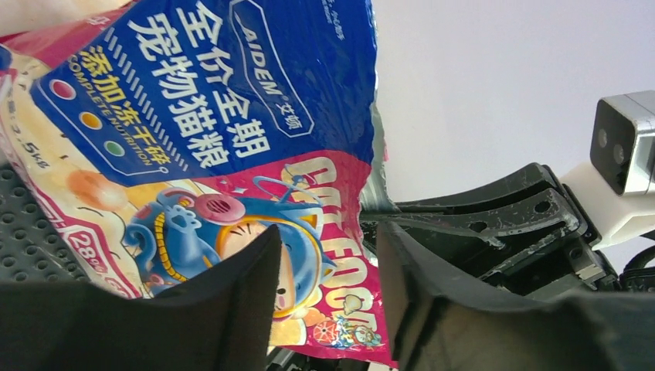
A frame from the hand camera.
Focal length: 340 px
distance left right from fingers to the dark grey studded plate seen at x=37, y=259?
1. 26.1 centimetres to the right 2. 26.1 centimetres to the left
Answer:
2. 26.1 centimetres to the left
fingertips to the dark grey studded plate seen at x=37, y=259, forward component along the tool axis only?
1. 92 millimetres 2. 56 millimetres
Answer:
2. 56 millimetres
